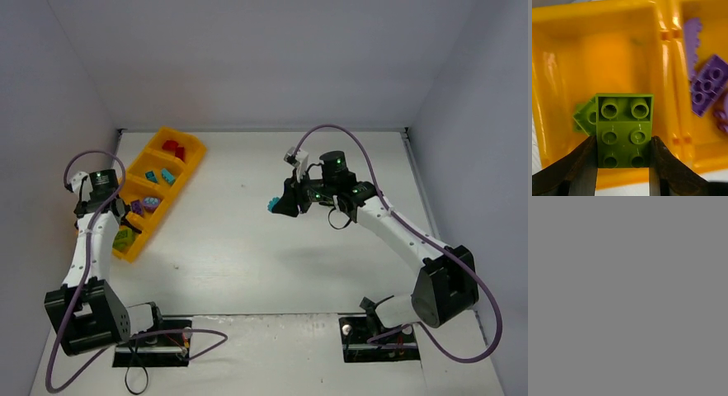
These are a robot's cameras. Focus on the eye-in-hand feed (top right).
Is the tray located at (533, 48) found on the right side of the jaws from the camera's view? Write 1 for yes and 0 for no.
0
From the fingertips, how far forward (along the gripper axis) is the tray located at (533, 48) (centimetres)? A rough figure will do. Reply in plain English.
Projected onto the approach axis, the distance from the fingertips to the tray located at (533, 48) comes to 7 centimetres.
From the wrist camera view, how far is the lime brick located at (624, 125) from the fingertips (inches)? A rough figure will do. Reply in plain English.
The lime brick located at (624, 125) is located 1 inch from the end effector's fingertips.
